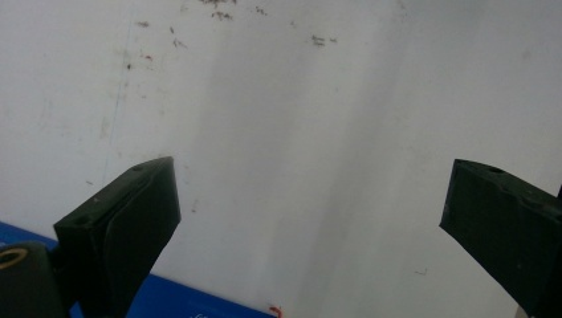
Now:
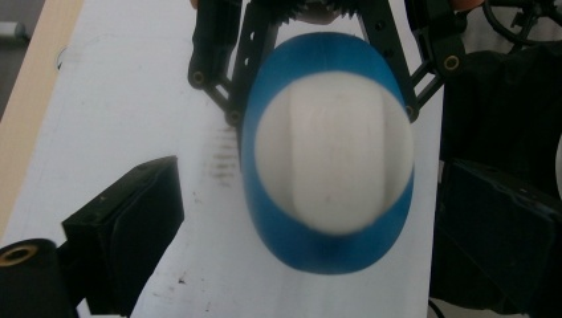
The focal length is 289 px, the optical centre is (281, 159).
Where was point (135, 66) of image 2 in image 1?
out of view
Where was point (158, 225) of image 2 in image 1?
on the gripper
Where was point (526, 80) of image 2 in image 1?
out of view
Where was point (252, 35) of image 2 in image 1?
moved
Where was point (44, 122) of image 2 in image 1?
out of view
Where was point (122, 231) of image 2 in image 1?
on the gripper
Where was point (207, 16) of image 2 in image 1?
moved
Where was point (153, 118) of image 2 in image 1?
out of view
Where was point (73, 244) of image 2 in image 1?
on the gripper
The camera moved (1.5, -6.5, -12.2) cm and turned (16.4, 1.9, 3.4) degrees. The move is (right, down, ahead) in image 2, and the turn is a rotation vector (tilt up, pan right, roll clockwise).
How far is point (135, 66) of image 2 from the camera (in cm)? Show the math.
Match in image 1: out of view, so can't triangulate
Estimated depth ≈ 38.5 cm
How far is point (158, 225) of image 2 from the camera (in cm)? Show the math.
Match in image 1: it moves with the camera, so can't triangulate
Estimated depth ≈ 7.9 cm
